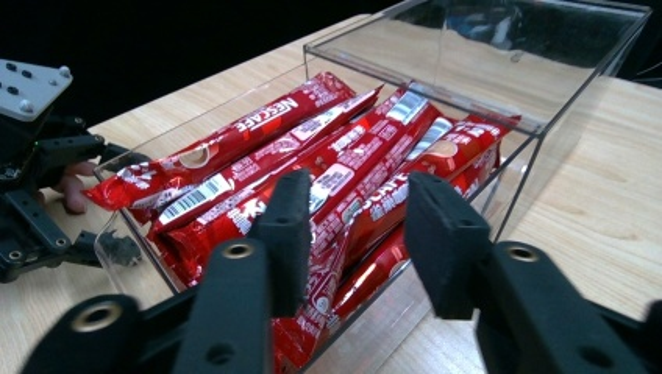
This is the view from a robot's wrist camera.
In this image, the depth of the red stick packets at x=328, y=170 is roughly 14.3 cm.
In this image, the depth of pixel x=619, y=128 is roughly 32.1 cm.
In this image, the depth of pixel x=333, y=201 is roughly 13.2 cm.
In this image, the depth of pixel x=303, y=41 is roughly 52.4 cm.
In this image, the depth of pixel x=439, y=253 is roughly 7.6 cm.
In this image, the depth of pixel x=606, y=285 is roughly 21.0 cm.
